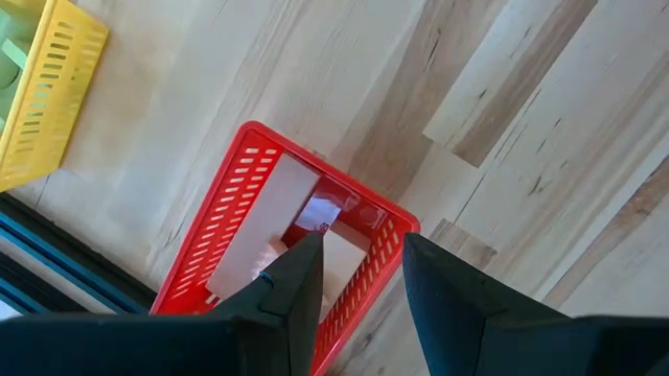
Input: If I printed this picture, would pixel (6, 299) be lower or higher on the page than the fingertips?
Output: lower
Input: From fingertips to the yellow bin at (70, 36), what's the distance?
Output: about 9.7 in
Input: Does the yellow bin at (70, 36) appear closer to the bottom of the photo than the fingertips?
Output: no
